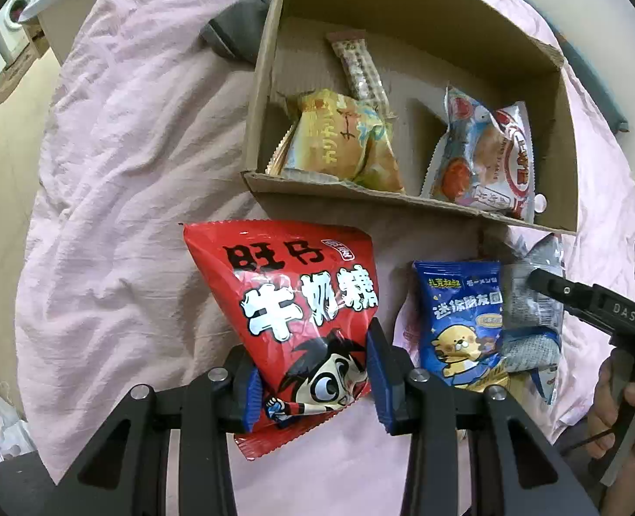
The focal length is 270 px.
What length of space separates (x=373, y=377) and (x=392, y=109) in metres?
0.214

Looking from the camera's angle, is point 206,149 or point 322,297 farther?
point 206,149

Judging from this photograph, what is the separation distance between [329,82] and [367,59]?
0.131 ft

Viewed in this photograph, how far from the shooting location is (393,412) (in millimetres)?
64

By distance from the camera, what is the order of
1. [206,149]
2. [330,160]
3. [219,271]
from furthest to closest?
[206,149] → [330,160] → [219,271]

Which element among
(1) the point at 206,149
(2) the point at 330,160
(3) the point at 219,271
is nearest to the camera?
(3) the point at 219,271

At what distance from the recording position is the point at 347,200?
19.5 centimetres

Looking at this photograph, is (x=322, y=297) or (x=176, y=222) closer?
(x=322, y=297)

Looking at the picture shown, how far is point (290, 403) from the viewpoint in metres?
0.086

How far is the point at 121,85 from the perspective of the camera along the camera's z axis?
0.549 ft

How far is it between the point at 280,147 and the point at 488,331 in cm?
18.5

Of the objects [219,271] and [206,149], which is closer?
[219,271]

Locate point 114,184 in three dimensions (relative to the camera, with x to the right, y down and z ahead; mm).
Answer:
(-150, -54, 151)

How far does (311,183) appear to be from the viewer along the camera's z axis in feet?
0.345

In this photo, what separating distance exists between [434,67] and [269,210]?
0.745 ft

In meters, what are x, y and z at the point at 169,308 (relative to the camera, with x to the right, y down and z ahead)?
(-0.094, 0.032, 0.151)

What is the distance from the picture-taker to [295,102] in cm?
16.3

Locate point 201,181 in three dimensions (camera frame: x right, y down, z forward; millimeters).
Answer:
(-82, -54, 173)

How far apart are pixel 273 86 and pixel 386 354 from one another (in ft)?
0.667

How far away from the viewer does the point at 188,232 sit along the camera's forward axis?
0.089 m

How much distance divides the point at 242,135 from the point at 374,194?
0.132 meters

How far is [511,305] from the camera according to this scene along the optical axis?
0.179 metres

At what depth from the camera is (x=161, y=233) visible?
15.8 centimetres
